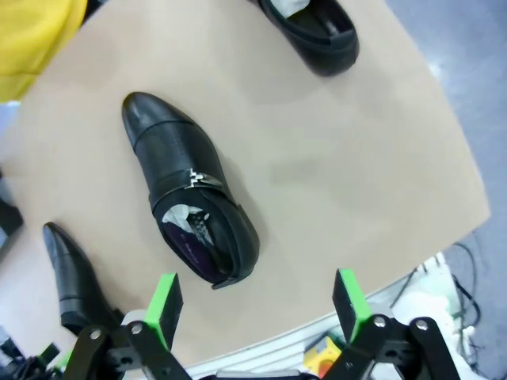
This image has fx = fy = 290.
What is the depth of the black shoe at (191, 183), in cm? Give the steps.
True size ≈ 9.2 cm
Edges: (150, 204), (221, 169)
Size in pixels = √((221 − 150)² + (204 − 169)²) = 79 px
Depth = focal length × true size / size in pixels = 290 × 9.2 / 79 = 33.8 cm
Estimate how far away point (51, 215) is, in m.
0.438
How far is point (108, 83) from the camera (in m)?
0.369
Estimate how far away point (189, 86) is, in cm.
35.1
